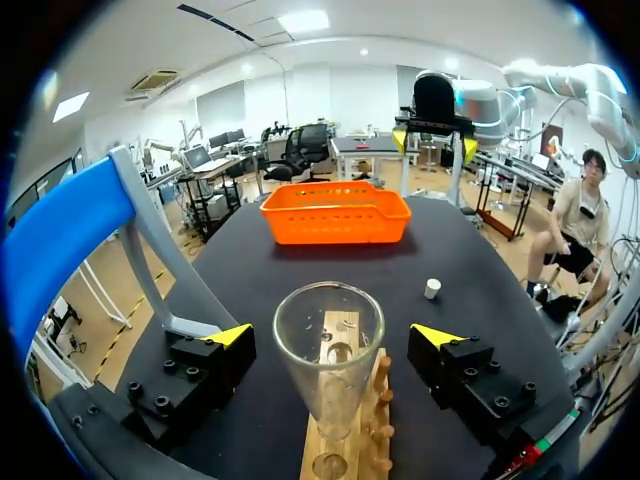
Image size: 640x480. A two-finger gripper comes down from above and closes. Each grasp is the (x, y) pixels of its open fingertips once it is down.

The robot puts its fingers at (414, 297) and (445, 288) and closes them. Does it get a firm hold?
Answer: Yes

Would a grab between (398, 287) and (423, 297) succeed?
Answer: No

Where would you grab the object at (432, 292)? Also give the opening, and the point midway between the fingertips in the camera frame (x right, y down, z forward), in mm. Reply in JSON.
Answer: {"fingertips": [[418, 288], [443, 297]], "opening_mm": 43, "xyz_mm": [154, 66, 296]}

